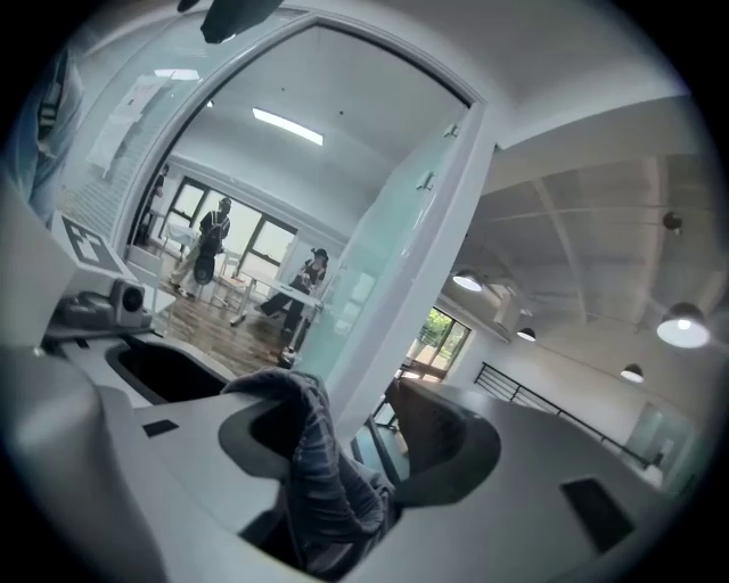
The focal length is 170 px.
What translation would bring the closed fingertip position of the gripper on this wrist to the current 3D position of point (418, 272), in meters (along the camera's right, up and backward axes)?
(0.174, 0.118, -0.386)

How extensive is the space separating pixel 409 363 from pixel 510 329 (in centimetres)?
272.4

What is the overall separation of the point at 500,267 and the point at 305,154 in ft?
14.99

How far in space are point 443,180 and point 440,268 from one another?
296mm

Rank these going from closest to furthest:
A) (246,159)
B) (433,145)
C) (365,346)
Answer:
(365,346), (433,145), (246,159)

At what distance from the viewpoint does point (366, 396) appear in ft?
1.69

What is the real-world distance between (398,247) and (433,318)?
4.36m

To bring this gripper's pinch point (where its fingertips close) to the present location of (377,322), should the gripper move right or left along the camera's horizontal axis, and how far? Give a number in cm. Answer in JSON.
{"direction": "right", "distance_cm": 5.2}

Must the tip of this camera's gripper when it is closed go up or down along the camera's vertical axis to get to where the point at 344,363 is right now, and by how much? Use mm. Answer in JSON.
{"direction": "down", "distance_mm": 158}

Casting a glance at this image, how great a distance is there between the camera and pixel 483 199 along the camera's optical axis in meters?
2.02

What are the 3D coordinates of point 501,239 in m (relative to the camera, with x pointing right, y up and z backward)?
(2.461, 0.970, -2.467)

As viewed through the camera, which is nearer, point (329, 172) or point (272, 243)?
point (329, 172)

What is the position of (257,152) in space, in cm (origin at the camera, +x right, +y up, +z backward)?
(-199.7, 274.0, -242.8)

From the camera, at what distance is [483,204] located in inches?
82.24

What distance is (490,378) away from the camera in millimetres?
4183

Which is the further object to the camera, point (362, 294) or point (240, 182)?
point (240, 182)

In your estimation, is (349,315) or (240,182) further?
(240,182)

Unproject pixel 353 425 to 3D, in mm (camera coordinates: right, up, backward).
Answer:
(-30, -467, -527)

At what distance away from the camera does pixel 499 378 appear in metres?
3.92

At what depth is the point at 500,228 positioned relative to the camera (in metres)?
2.28

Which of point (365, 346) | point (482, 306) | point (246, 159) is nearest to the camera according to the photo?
point (365, 346)

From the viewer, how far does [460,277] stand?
99.27 inches

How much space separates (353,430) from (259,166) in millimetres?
4012

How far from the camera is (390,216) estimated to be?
0.73 meters

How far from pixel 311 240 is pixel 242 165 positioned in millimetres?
2080

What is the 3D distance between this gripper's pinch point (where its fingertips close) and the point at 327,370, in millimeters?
529

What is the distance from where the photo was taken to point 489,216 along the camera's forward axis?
7.337 feet
